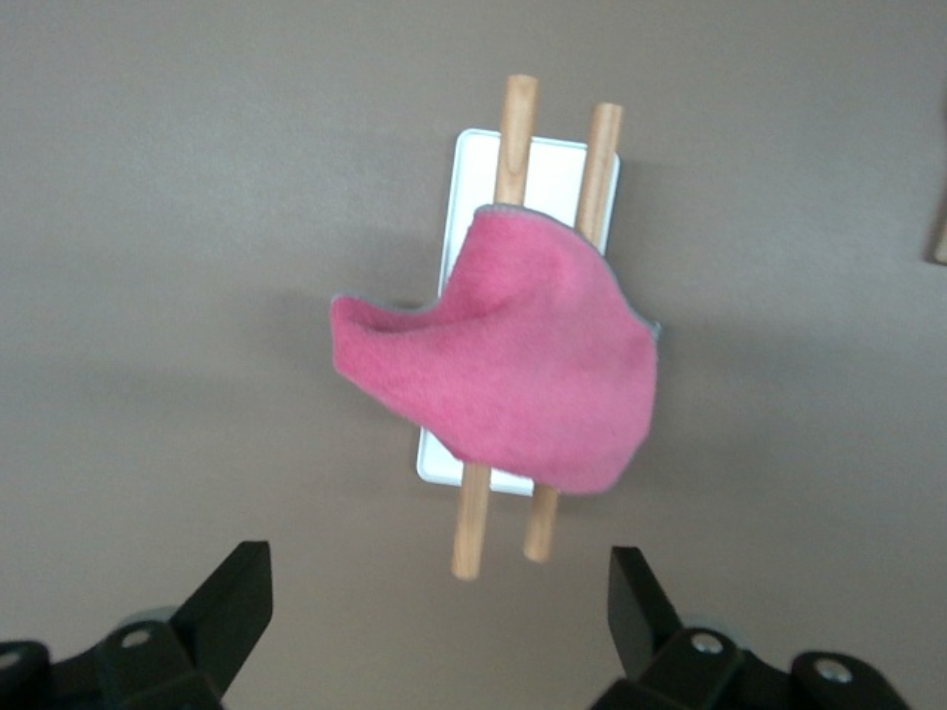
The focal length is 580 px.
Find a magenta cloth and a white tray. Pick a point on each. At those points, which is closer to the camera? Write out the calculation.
Magenta cloth: at (527, 369), depth ~ 26.0 cm
White tray: at (557, 161), depth ~ 37.8 cm
Compare the depths: 26.0 < 37.8
Closer to the camera: magenta cloth
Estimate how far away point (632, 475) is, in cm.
42.0
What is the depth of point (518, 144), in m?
0.258
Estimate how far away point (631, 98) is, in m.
0.373
